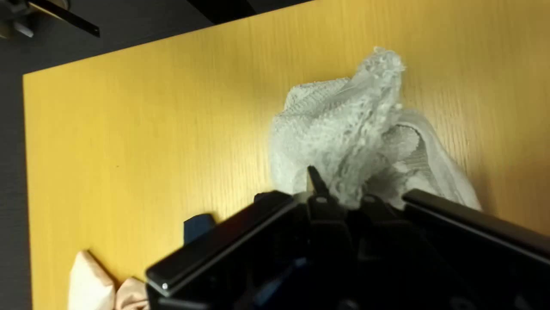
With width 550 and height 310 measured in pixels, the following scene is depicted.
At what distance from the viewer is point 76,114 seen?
47.7 centimetres

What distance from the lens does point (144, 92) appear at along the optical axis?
0.446m

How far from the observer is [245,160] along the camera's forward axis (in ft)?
1.311

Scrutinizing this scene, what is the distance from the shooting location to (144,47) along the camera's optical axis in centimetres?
44.9

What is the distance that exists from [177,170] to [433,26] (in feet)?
1.161

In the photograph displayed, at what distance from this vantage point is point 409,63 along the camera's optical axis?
35.0 centimetres

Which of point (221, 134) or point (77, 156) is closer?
point (221, 134)

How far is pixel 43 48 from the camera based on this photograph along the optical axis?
154.9 centimetres

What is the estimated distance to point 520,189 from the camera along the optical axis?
314mm

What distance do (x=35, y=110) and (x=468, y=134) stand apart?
0.608 m

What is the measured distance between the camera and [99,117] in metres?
0.465

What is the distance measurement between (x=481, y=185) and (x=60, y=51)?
1798mm

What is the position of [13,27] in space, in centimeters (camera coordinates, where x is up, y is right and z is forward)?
(63.5, -130.2, 157.5)

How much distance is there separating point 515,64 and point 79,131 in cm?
56.3

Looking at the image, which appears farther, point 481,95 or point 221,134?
point 221,134

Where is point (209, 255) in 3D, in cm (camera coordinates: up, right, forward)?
(-2.9, -1.9, 9.3)

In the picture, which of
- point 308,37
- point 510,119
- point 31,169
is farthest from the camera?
point 31,169
